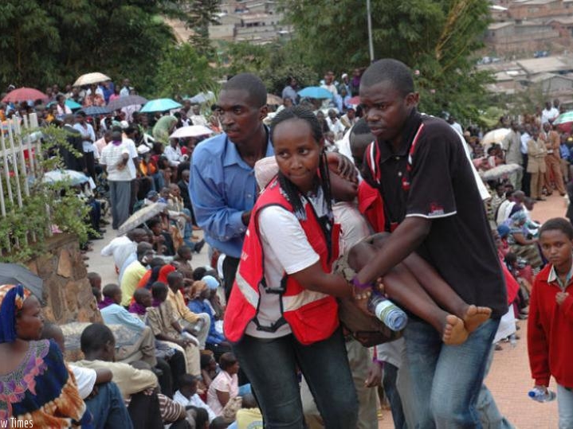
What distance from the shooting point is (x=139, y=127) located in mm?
18747

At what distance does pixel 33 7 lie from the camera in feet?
86.2

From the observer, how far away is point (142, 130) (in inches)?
735

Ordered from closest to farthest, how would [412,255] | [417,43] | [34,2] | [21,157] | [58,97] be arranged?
1. [412,255]
2. [21,157]
3. [58,97]
4. [34,2]
5. [417,43]

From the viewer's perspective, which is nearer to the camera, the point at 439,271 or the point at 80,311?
the point at 439,271

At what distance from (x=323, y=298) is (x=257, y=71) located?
92.9 feet

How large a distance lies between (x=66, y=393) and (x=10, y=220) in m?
3.90

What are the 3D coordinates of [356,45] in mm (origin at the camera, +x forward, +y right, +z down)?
(32375, 2302, -5545)

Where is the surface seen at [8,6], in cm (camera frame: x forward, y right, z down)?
(2589, -726, -543)

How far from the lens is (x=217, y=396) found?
932 centimetres

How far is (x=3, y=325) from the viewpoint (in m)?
4.26

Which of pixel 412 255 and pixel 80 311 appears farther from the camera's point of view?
pixel 80 311

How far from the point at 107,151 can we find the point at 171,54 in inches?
575

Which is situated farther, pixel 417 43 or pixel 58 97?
pixel 417 43

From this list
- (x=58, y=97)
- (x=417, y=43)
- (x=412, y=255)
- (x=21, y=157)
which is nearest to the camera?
(x=412, y=255)

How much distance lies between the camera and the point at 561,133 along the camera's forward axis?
25.8 metres

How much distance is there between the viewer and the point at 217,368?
1007cm

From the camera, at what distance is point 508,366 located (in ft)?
42.5

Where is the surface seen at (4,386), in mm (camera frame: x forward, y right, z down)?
(4210, -1197, 731)

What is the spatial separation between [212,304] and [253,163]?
21.7 ft

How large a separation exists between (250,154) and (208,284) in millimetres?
6604

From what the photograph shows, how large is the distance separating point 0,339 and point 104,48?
83.6ft

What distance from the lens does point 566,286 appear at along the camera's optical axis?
5.94 meters
